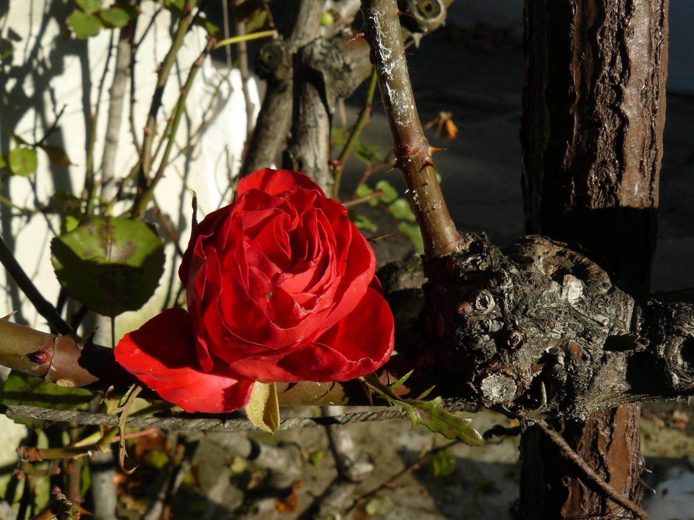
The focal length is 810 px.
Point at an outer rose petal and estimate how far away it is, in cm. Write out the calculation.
Location: (332, 348)
Endpoints: (243, 376), (393, 324)
Size in pixels = √((393 - 243)² + (376 - 324)²) = 159 px
Real size ≈ 4.4 cm
Depth = focal length × real size / size in pixels = 810 × 4.4 / 159 = 22.4 cm
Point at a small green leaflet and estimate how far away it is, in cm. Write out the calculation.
Location: (428, 412)
Endpoints: (363, 378), (482, 443)
Size in pixels = √((482 - 363)² + (443 - 378)²) = 136 px
Real size ≈ 4.2 cm
Depth = focal length × real size / size in pixels = 810 × 4.2 / 136 = 25.0 cm
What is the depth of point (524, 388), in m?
0.265
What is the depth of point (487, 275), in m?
0.271
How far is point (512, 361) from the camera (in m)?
0.262
